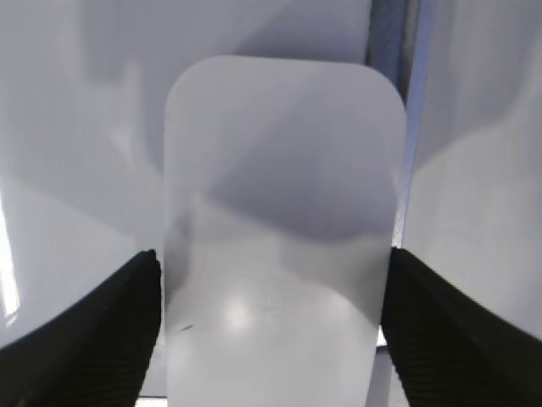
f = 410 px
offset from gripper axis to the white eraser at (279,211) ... Right: 3 mm, up: 24 mm
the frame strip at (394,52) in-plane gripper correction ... Right: 39 mm, up: 58 mm
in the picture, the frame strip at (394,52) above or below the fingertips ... Above
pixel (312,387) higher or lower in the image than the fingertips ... Lower
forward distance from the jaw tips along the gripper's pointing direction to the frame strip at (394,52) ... 31 mm
